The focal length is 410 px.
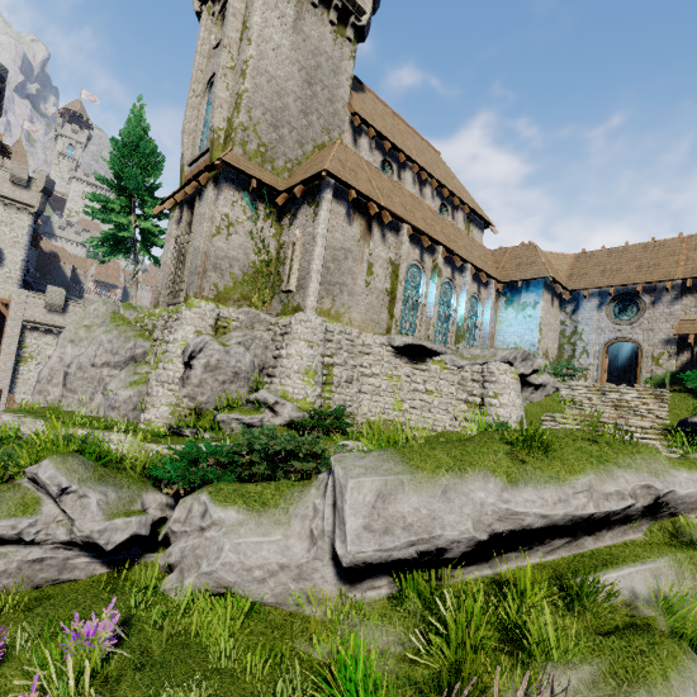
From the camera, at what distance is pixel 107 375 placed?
16.7 m

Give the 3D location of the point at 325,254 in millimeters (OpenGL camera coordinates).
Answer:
(-990, 3855, -16918)

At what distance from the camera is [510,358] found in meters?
17.0

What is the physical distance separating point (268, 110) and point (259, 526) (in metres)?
18.4

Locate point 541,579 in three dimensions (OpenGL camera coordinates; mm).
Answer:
(2928, -3521, -6080)

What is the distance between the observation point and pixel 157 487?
7.50 meters

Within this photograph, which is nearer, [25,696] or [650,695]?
[25,696]

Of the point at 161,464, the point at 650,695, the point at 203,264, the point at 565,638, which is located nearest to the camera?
the point at 650,695

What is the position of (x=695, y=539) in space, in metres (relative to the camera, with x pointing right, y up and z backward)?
(5.71, -3.16, -6.72)

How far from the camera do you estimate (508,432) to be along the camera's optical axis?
274 inches

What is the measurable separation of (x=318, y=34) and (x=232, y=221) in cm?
1112

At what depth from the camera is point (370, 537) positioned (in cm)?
562

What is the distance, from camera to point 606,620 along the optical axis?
5.07 metres

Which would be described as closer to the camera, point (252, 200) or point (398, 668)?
point (398, 668)

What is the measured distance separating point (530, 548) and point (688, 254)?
24.7 meters

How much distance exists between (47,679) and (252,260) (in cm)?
1581

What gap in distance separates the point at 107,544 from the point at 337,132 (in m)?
21.3

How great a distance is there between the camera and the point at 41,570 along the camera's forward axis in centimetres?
582

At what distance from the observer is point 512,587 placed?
17.9 ft

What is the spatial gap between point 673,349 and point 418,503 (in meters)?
23.2

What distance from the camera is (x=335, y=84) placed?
70.4 ft

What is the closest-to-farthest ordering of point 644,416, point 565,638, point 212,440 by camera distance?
point 565,638 → point 212,440 → point 644,416

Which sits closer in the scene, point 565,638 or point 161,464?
point 565,638
